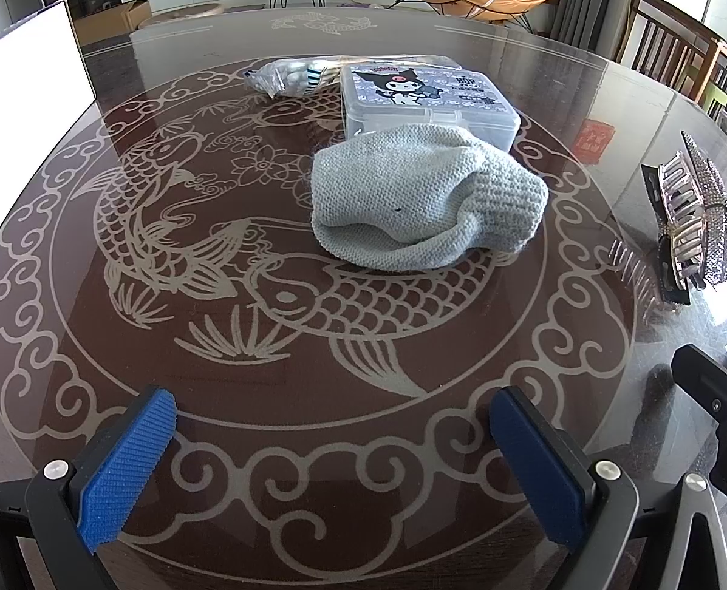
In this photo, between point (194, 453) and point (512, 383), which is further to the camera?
point (512, 383)

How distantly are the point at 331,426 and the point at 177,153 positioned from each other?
16.9cm

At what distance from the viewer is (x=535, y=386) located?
125 millimetres

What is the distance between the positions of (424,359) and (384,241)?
0.05 metres

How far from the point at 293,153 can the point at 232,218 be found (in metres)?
0.05

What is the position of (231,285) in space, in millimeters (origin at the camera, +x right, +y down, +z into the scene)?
(-51, -3, 138)

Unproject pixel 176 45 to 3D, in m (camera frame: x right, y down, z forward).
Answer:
(-0.193, -0.266, 0.294)

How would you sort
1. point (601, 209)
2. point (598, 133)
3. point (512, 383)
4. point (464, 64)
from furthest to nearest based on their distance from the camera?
point (464, 64) → point (598, 133) → point (601, 209) → point (512, 383)

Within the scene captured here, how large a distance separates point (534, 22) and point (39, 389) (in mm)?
3023

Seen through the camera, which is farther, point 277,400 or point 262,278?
point 262,278

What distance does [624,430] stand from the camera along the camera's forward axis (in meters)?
0.12

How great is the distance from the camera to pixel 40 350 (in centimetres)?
11.3

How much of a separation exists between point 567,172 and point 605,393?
140 millimetres

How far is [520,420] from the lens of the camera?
0.10m

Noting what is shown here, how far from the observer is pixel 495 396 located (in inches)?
4.50

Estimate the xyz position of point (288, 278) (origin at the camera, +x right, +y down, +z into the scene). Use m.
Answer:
(-0.029, -0.006, 0.142)

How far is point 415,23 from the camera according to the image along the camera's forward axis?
13.36 inches

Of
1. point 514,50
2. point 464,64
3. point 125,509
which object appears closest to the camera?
point 125,509

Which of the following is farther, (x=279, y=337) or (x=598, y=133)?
(x=598, y=133)

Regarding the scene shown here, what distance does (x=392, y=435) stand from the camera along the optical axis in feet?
0.37

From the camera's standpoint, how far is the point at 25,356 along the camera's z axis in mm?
110

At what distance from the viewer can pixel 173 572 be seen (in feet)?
0.26

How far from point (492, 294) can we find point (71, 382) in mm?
171
